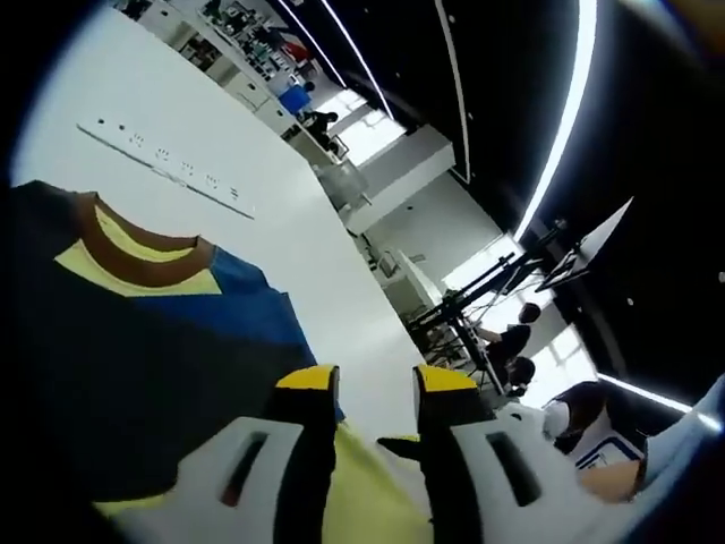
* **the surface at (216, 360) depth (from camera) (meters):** 0.13
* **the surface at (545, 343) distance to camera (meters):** 3.61
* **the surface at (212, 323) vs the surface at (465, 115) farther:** surface at (465, 115)
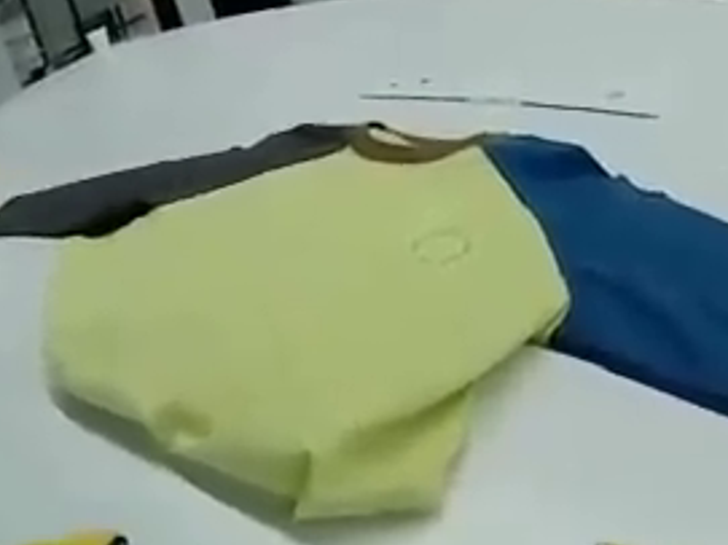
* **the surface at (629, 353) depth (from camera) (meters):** 0.22
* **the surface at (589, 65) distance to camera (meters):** 0.52
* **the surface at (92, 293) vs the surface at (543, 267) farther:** surface at (92, 293)
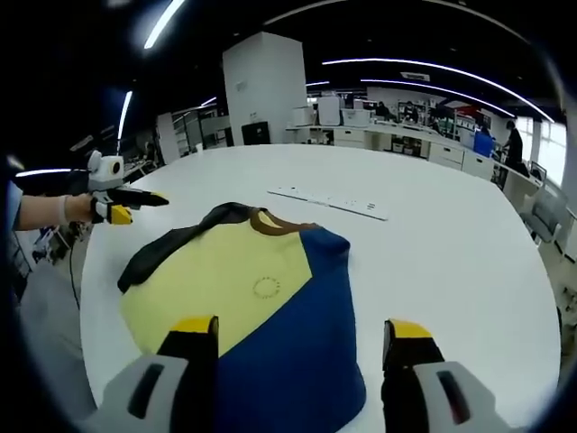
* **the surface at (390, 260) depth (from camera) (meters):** 0.24
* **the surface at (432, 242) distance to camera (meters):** 0.26
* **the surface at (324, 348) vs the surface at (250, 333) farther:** surface at (250, 333)
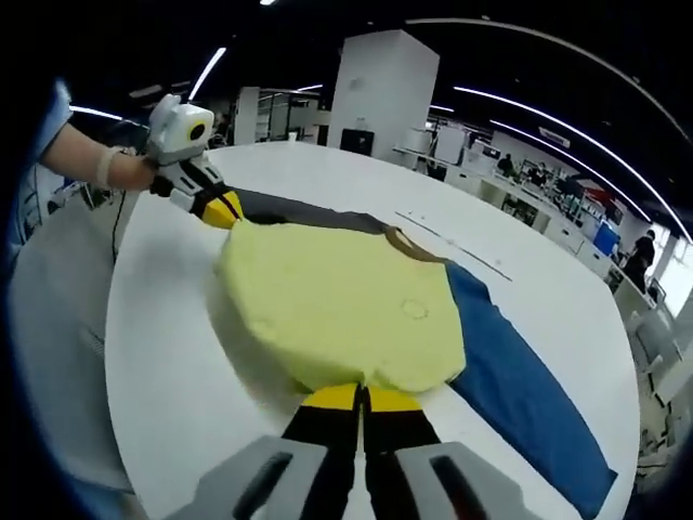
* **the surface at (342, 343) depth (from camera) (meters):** 0.18
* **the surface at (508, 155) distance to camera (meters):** 4.46
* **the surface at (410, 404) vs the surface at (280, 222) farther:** surface at (280, 222)
